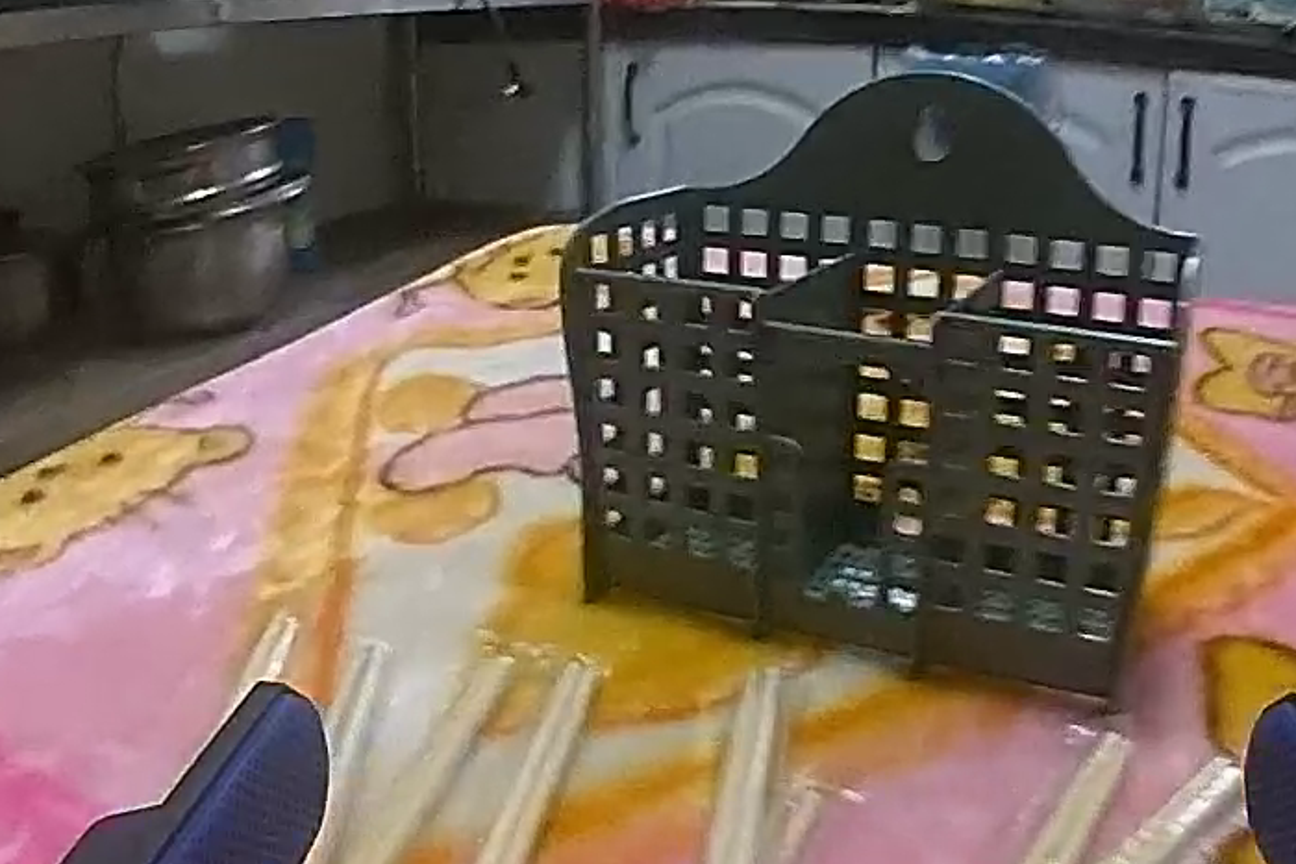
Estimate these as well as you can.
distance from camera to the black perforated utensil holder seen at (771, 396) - 324 mm.
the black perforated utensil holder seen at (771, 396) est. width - 174 mm.
